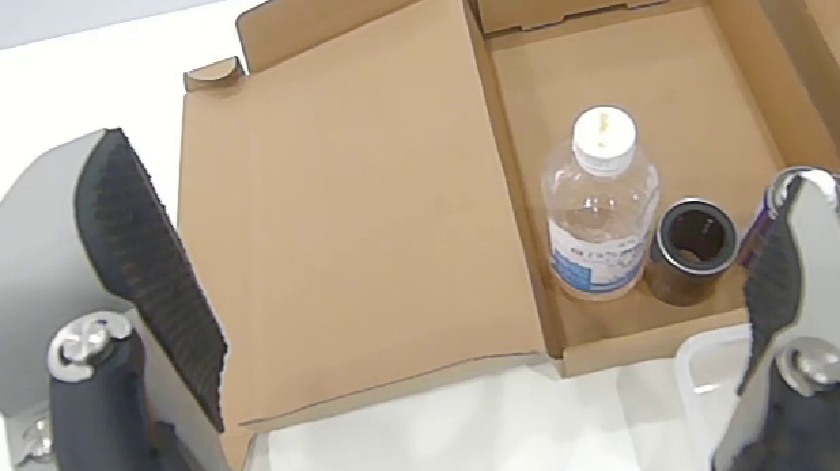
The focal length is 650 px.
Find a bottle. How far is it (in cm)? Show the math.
Position in the image: (602, 183)
Edges: (547, 210), (658, 196)
Size in pixels = √((658 − 547)² + (210 − 196)²) = 112 px
Physical size ≈ 6.1 cm
Distance from the camera = focal length × physical size ÷ size in pixels = 650 × 6.1 ÷ 112 = 35.4 cm
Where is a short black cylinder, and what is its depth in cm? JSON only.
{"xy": [699, 239], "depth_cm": 41.4}
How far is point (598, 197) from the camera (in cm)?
34.3
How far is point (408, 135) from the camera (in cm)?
48.4
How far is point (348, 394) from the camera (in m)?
0.397
